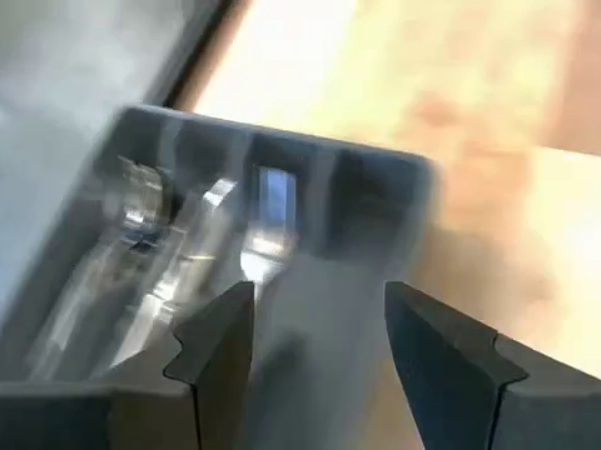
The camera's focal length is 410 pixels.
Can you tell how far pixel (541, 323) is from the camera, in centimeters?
about 21.1 centimeters
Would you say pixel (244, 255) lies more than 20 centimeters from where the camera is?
yes
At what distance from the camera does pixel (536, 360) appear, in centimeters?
about 6.6 centimeters
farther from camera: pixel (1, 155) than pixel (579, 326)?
yes
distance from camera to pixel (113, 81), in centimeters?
about 159.3 centimeters
